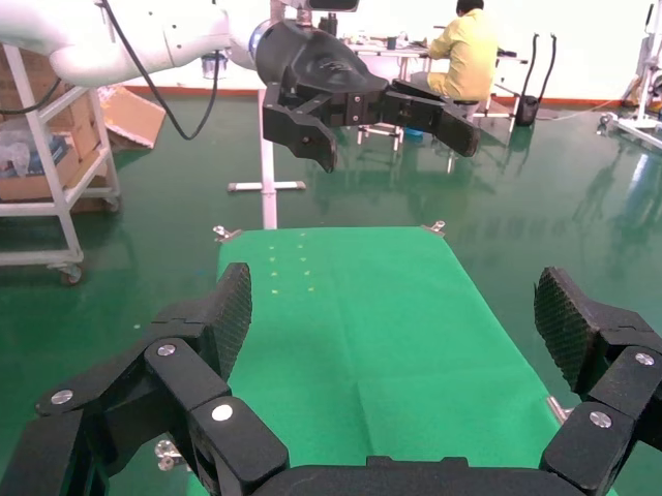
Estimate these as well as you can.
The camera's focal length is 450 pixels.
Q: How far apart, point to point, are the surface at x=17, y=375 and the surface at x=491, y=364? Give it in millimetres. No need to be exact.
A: Just about 1634 millimeters.
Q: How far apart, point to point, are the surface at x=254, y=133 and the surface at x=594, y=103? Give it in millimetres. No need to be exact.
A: Just about 3799 millimeters.
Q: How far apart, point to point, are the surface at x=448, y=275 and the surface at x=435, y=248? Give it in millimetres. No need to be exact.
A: Just about 122 millimeters.
